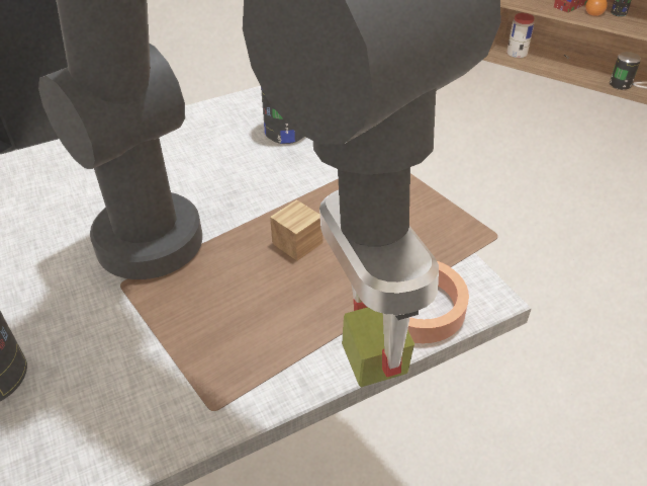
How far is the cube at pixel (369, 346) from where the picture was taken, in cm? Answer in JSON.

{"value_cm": 46}

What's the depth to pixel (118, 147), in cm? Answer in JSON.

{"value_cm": 60}

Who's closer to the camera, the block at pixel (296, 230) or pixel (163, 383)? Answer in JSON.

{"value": "pixel (163, 383)"}

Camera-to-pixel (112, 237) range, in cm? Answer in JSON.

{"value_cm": 71}

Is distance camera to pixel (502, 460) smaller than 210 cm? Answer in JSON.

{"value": true}

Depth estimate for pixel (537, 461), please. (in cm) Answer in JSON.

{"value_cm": 123}

